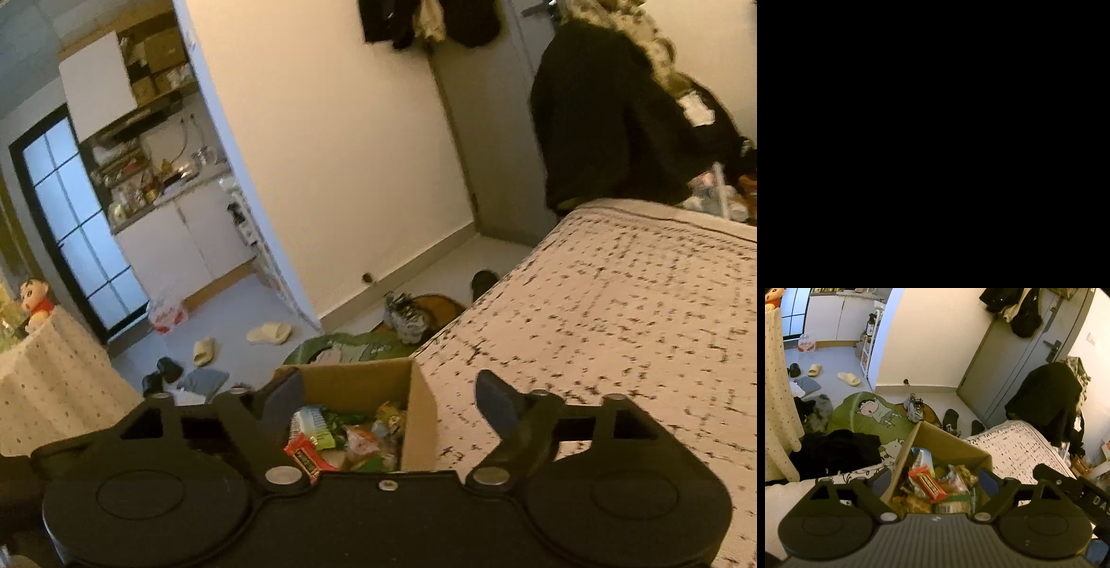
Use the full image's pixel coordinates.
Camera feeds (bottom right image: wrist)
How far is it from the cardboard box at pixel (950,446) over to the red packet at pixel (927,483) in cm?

8.8 cm.

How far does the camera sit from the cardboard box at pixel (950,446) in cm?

29.3 cm.

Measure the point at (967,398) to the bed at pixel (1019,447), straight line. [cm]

116.0 cm.

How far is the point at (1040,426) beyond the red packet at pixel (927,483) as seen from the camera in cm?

42.6 cm.

